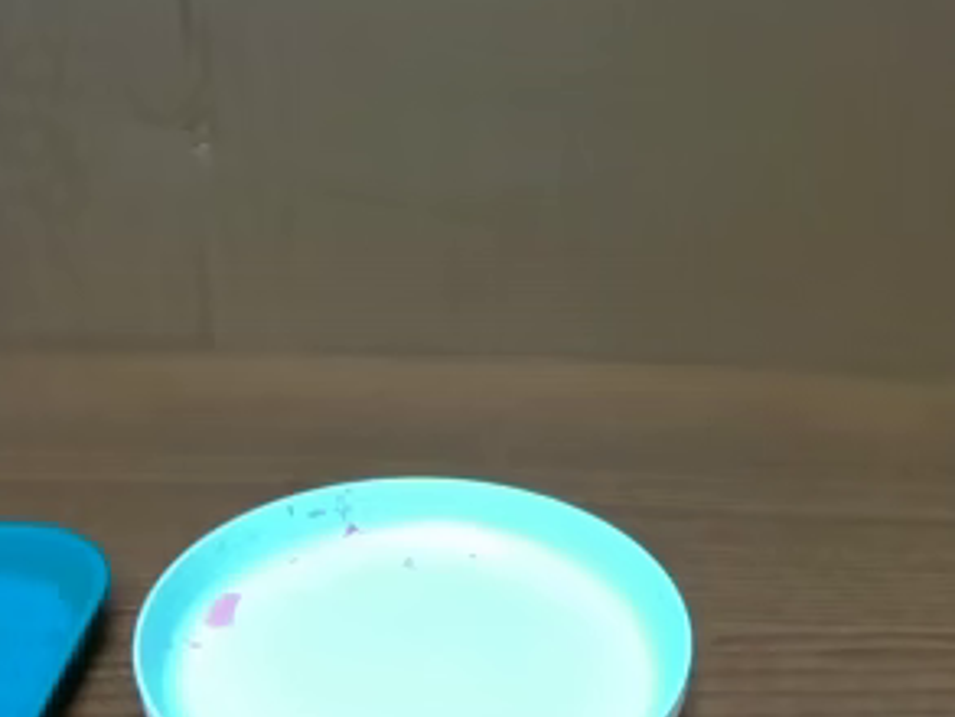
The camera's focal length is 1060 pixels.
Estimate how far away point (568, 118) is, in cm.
58.8
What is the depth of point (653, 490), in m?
0.51
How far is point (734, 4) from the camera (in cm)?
56.3
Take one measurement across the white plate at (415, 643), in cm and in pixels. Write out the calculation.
Actual size ~ 18.1 cm
Opposite edges: (135, 658), (689, 658)
Apparent size = 689 - 135 = 554 px
